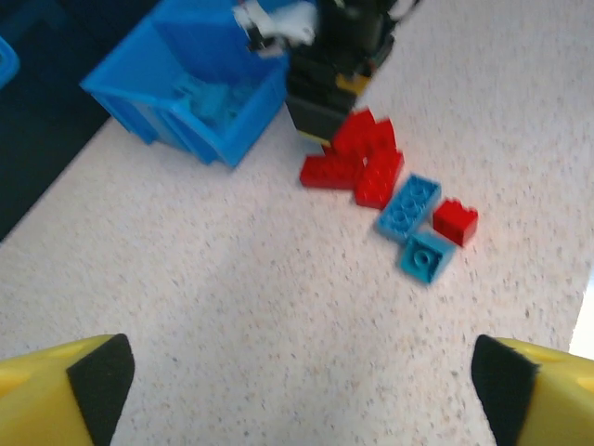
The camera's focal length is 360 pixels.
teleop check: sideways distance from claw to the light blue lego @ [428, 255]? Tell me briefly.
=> 0.105 m right, approximately.
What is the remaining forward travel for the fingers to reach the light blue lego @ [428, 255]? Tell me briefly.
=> 0.190 m from the fingertips.
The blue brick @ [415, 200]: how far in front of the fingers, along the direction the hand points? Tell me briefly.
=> Something like 0.244 m.
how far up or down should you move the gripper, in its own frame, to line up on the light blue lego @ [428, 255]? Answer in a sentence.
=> Go 0.089 m down.
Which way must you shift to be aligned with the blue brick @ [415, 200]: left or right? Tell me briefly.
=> Right, I think.
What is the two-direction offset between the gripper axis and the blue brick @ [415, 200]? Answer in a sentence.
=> You'd move 0.105 m right and 0.062 m down.
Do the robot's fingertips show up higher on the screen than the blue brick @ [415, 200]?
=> No.
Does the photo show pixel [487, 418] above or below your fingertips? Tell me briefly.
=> Pixel [487, 418] appears below the fingertips in the photo.
